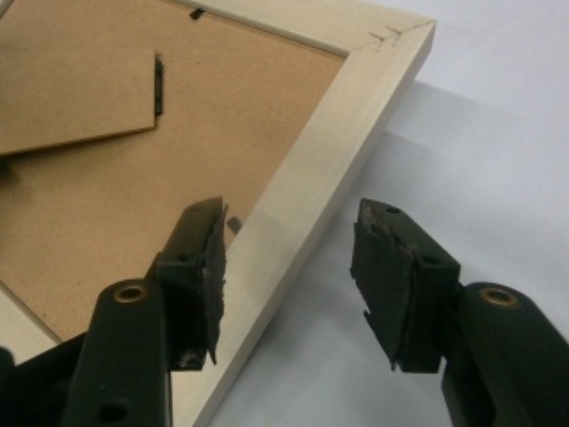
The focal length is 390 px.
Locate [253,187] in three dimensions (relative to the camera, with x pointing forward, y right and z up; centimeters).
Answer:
(15.1, -1.2, 1.0)

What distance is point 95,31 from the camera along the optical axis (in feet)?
0.622

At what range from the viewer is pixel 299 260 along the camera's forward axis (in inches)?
5.48

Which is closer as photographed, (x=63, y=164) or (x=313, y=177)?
(x=313, y=177)

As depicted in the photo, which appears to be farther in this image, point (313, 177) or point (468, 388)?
point (313, 177)

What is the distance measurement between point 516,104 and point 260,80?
12.8cm

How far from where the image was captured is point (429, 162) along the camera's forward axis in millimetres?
189

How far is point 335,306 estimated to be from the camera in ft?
0.533

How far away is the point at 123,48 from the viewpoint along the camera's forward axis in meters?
0.168

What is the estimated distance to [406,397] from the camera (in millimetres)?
146

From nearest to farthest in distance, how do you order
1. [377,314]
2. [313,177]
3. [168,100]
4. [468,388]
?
[468,388] < [377,314] < [313,177] < [168,100]

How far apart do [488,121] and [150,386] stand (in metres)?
0.198

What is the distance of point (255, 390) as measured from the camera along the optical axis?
0.495ft

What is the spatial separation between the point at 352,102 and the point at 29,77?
141mm

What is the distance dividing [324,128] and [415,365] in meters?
0.092

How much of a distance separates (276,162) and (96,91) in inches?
3.43

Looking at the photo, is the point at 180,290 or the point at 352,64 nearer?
the point at 180,290

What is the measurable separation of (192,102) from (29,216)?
0.298ft

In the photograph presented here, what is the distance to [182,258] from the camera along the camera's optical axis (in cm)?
7.3

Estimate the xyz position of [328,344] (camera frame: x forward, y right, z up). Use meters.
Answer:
(0.156, 0.017, -0.052)

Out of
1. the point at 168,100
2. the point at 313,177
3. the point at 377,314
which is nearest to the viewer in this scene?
the point at 377,314

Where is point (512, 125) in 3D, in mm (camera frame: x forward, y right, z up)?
(193, 108, 42)

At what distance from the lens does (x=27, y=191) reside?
0.170 m
